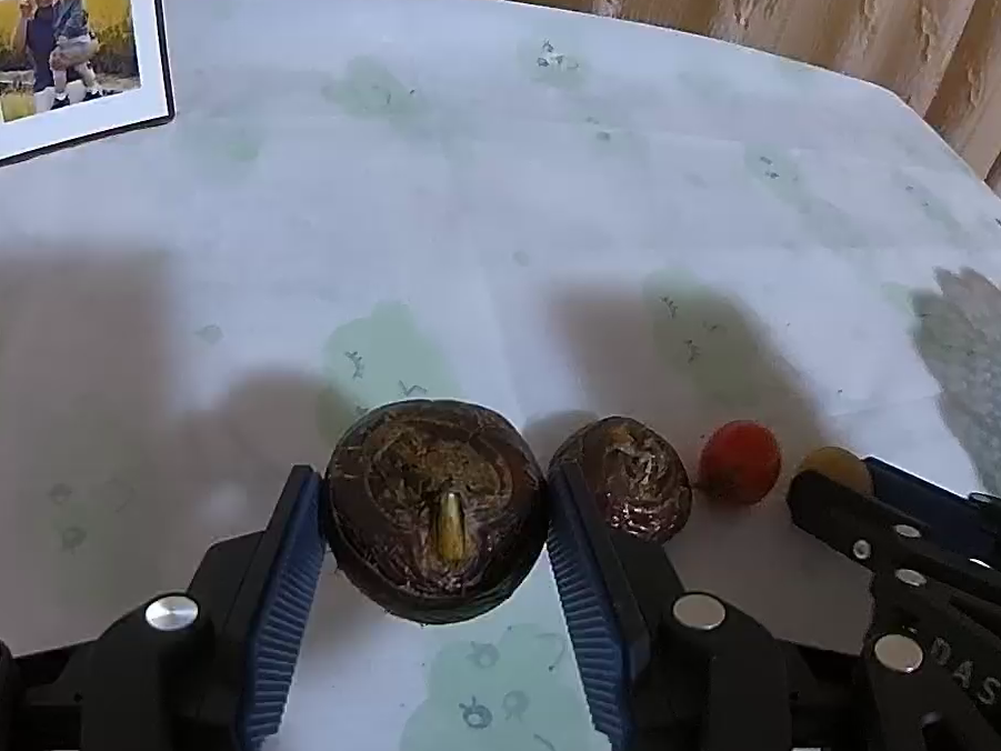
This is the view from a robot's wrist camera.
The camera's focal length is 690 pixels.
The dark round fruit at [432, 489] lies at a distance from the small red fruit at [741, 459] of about 4.8in.
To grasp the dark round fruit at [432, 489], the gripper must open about 1.4in.
